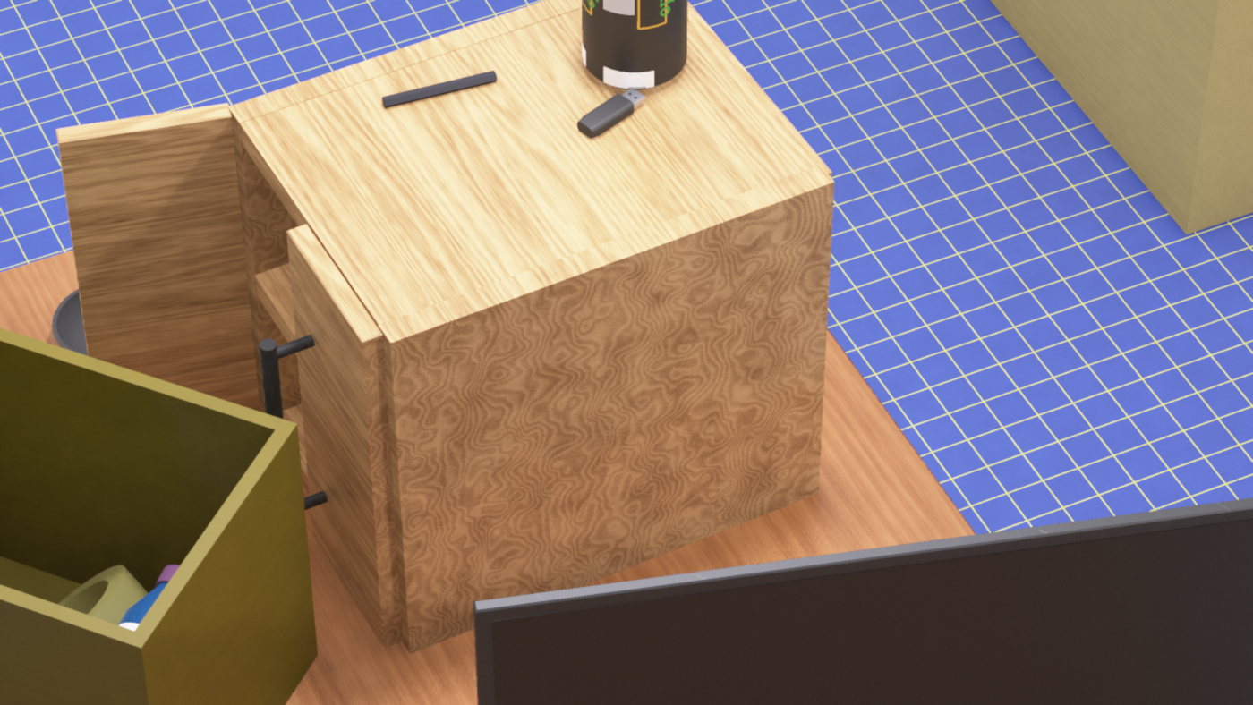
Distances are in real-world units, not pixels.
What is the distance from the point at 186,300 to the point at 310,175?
0.190 metres

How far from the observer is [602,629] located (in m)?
2.035

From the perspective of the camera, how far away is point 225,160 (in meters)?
2.496

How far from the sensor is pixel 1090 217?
13.463ft

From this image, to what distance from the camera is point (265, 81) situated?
426.3cm

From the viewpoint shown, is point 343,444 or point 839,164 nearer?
point 343,444

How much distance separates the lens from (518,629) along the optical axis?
6.638ft

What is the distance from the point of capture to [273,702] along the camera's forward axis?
8.115 ft

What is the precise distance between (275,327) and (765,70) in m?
1.745

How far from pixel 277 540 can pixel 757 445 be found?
1.159 ft

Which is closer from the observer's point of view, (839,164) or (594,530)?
(594,530)

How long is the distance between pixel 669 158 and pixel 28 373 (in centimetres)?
43.1

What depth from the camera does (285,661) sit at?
2472 mm

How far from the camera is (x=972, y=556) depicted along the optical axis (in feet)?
6.718

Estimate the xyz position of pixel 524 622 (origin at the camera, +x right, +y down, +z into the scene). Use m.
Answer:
(-0.054, 0.143, 2.020)

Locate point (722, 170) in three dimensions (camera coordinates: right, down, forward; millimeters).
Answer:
(61, -116, 2433)

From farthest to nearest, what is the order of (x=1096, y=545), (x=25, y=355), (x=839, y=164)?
(x=839, y=164) > (x=25, y=355) > (x=1096, y=545)
